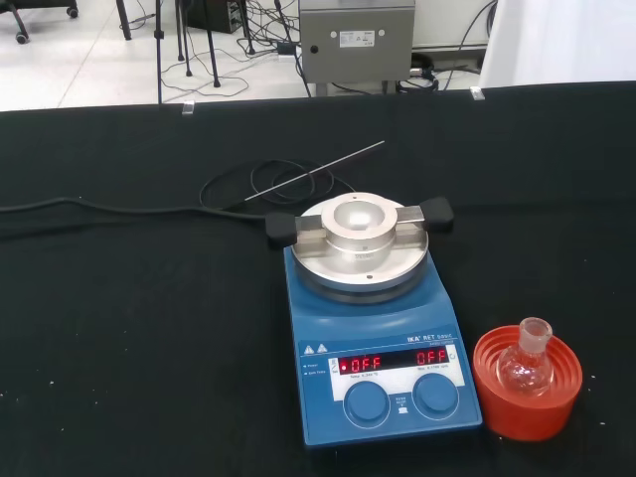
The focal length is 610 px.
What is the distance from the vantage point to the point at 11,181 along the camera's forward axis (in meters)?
0.877

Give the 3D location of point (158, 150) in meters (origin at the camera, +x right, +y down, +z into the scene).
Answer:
(-0.250, -0.137, 0.937)

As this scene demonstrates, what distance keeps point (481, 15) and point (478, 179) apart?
2146 millimetres

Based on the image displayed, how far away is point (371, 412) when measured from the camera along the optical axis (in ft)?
1.730

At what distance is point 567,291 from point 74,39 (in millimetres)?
3207

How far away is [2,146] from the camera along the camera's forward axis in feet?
3.125

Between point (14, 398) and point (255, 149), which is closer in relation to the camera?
point (14, 398)

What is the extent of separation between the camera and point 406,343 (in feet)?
1.865

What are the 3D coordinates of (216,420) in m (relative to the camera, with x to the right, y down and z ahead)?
(-0.098, 0.170, 0.570)

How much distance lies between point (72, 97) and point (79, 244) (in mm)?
2226

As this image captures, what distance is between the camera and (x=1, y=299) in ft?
2.284

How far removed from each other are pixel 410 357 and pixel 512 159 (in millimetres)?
453

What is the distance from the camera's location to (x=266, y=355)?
0.627 meters

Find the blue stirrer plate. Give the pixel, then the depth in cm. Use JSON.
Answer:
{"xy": [375, 332], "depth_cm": 57.5}

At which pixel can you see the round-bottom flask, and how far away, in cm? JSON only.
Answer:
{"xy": [526, 363], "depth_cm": 54.1}

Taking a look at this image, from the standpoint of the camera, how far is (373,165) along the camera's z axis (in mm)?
895

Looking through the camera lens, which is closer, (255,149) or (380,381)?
(380,381)

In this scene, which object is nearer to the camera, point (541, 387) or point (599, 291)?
point (541, 387)

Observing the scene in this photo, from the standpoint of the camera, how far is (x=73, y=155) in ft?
3.047
